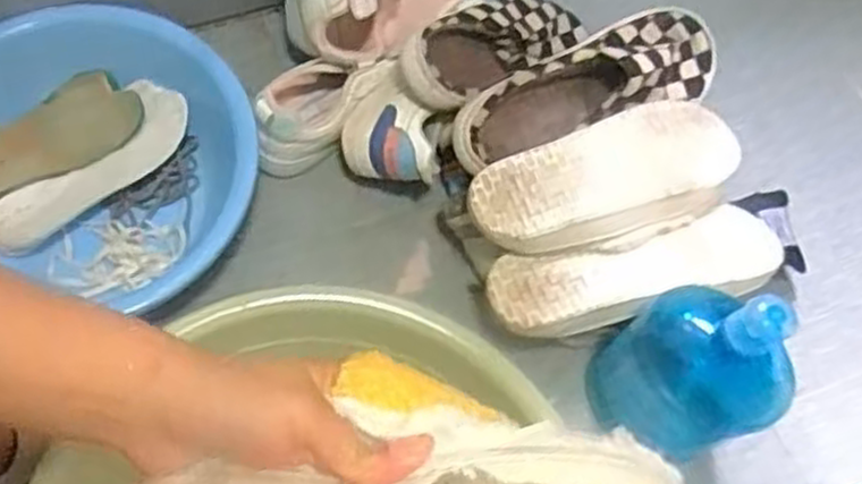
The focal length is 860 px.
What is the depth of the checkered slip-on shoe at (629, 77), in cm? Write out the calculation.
Edges: (452, 131), (715, 44)
Real span parallel to the image plane ≈ 26.1 cm
Apparent span = √((715 - 452)² + (131 - 44)²) = 277 px
Depth = focal length × real span / apparent span = 860 × 26.1 / 277 = 81.0 cm
